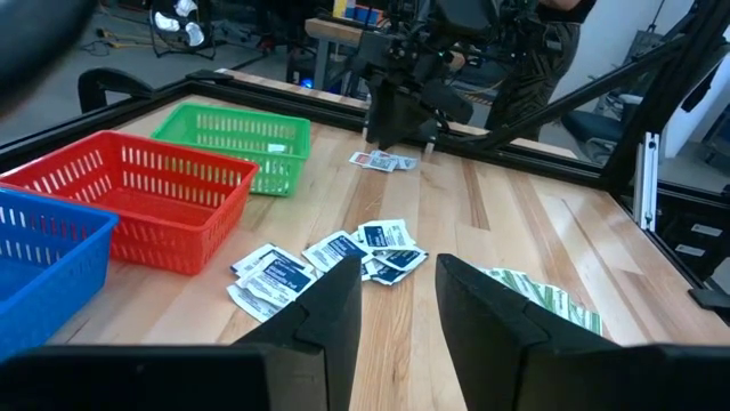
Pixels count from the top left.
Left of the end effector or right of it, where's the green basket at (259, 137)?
left
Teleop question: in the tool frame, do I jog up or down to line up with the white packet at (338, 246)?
down
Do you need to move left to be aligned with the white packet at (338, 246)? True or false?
true
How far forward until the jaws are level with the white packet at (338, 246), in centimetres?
21.8 cm
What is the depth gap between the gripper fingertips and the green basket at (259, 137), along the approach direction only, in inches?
14.7 in
